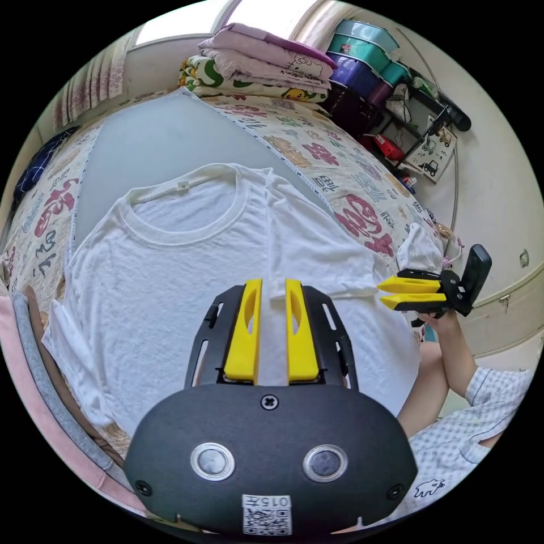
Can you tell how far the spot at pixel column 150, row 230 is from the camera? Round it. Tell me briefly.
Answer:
That's 18 cm.
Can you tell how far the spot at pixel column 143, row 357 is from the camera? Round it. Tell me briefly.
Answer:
That's 13 cm.
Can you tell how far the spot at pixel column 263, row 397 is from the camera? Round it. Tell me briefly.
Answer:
That's 5 cm.
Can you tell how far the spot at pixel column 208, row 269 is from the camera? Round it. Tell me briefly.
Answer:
That's 19 cm.
